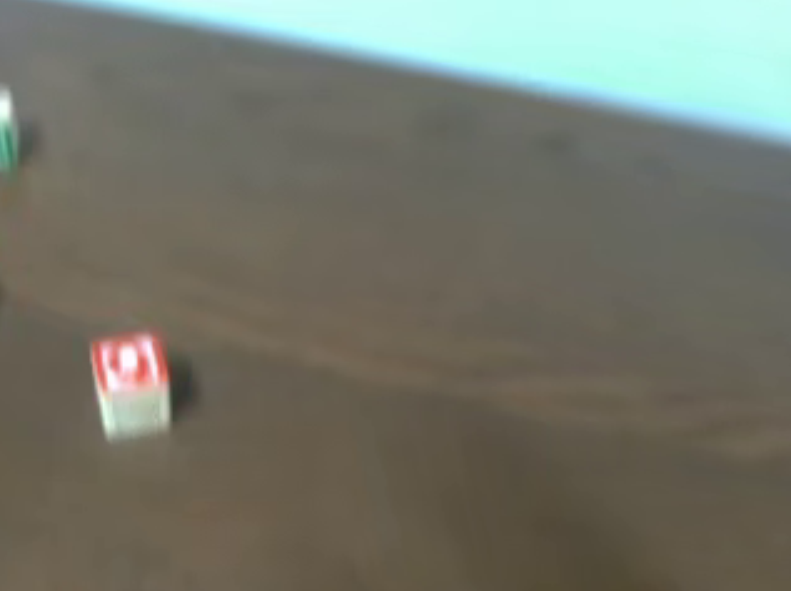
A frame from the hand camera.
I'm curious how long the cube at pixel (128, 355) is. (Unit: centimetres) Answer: 4.6
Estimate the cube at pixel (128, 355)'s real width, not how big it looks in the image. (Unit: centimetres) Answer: 2.9
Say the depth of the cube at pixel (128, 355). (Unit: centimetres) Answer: 35.7
